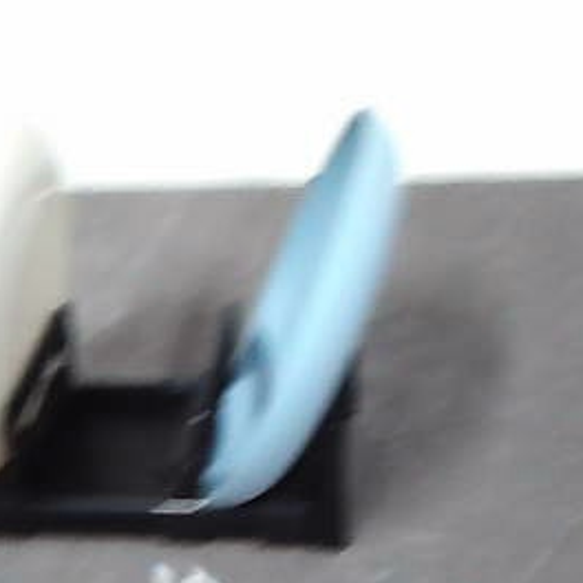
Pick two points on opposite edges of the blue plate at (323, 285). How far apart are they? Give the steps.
Physical size ≈ 18.3 cm
Edges: (234, 505), (384, 130)
Size in the image = √((384 − 234)² + (505 − 130)²) = 404 px
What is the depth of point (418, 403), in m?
0.570
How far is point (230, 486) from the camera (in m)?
0.464
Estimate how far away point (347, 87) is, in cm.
76.7
